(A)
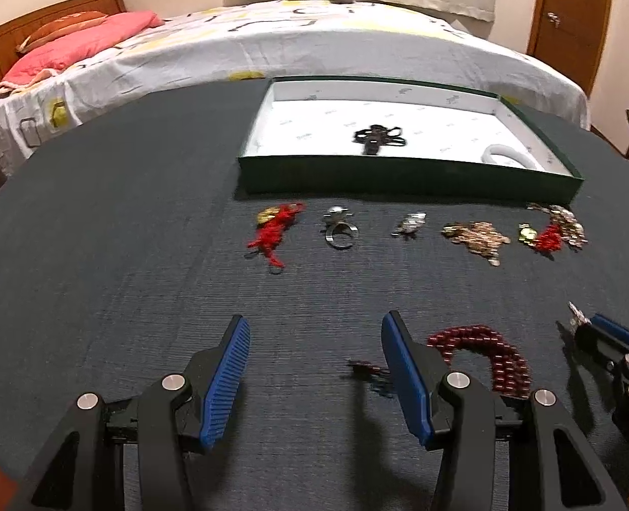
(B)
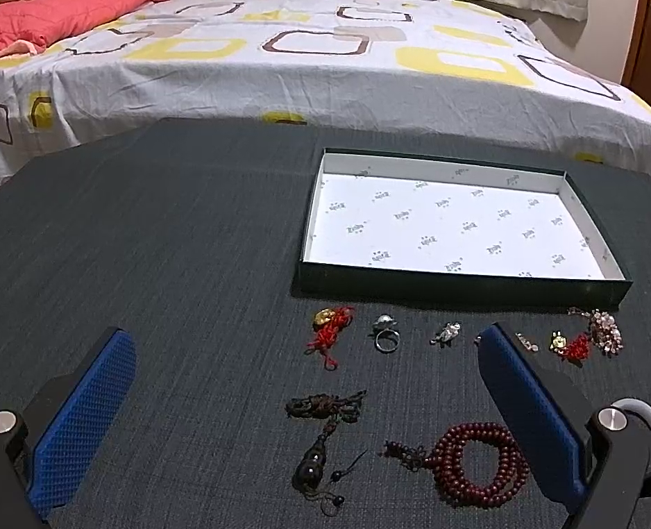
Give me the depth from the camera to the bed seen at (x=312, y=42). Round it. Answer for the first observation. The camera is 50 cm from the bed seen at (x=312, y=42).
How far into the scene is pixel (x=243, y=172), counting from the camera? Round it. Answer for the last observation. Somewhere near 53 cm.
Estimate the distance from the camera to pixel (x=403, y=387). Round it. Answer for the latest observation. Looks like 30 cm.
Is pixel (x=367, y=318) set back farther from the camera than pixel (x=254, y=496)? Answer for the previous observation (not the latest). yes
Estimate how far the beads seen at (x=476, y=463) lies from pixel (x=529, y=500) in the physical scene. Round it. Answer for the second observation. Approximately 5 cm.
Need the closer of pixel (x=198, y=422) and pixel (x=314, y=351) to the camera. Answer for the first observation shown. Pixel (x=198, y=422), by the look of it.
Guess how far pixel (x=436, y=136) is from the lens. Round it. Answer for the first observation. It's 31 cm away.
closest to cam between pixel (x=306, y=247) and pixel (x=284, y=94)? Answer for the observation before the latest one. pixel (x=306, y=247)
